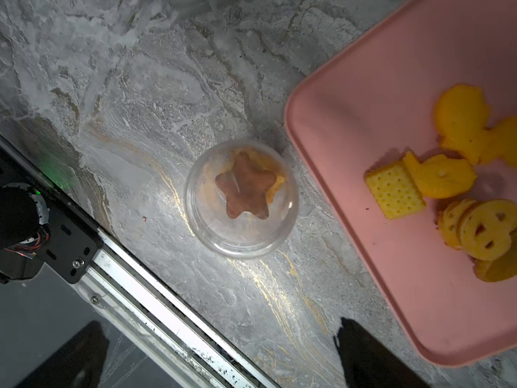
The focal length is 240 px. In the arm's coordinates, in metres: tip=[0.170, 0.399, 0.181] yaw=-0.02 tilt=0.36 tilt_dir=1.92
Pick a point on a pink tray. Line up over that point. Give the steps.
Pink tray: at (495, 39)
Where the gripper would land: (246, 227)
Error right in the image ~ 0.205 m
Error up in the image ~ 0.162 m
Image right, in the arm's axes = (cos(yaw), sin(yaw)) = (cos(-0.02), sin(-0.02)) = (1.000, -0.020)
Image up, in the arm's axes = (-sin(yaw), cos(yaw)) = (0.020, 1.000)
Move = error right * image right + error up * image up = 0.205 * (1.000, -0.020) + 0.162 * (0.020, 1.000) = (0.208, 0.158) m
Target = tip + move = (0.170, 0.399) + (0.208, 0.158) = (0.378, 0.557) m
Length of the move = sqrt(0.208**2 + 0.158**2) = 0.261 m
Lined up before moving (within 0.02 m)? 0.261 >= 0.02, so no
